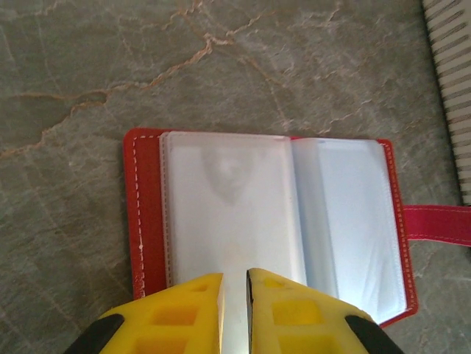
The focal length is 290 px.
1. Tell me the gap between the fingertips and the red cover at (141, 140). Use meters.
0.058 m
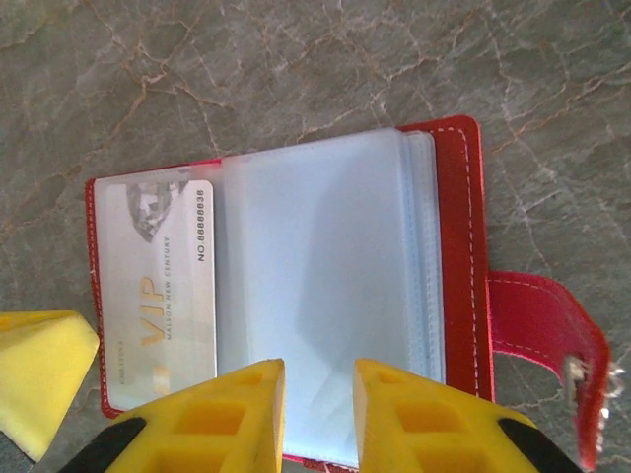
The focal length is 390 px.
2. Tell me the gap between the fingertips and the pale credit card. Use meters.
0.084 m
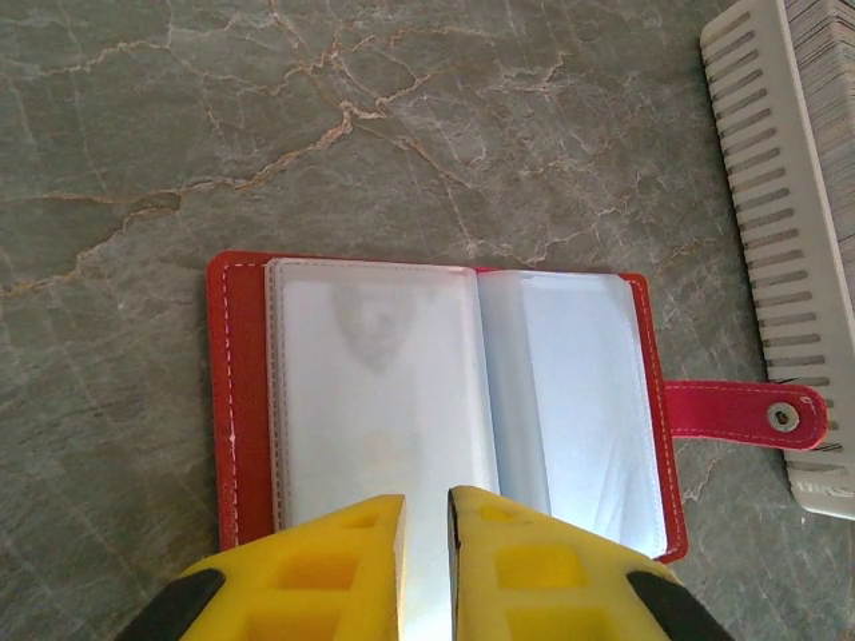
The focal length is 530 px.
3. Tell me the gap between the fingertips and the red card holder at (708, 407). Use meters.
0.143 m
